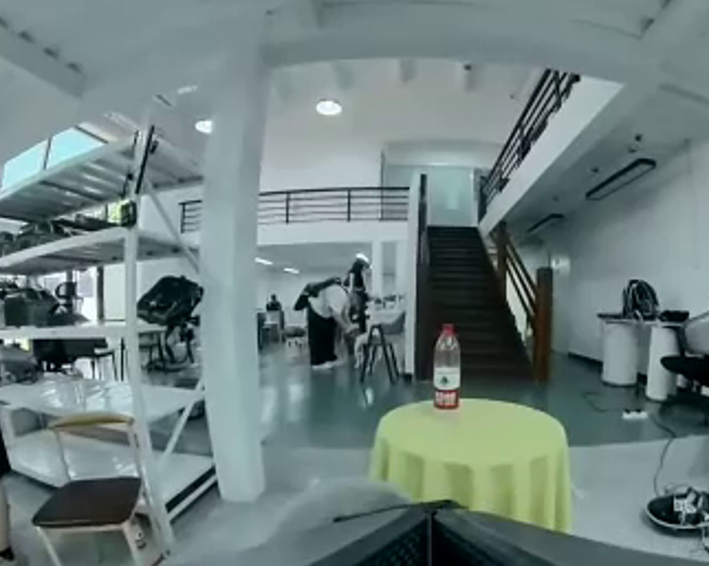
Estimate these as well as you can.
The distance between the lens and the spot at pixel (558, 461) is 0.68 m.
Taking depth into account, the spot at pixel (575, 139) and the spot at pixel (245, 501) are 3.65 m apart.
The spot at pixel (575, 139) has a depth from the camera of 2.41 m.
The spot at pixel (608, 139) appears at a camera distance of 2.61 m.
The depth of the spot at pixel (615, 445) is 1.37 m.
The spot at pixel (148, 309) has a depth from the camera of 1.57 m.
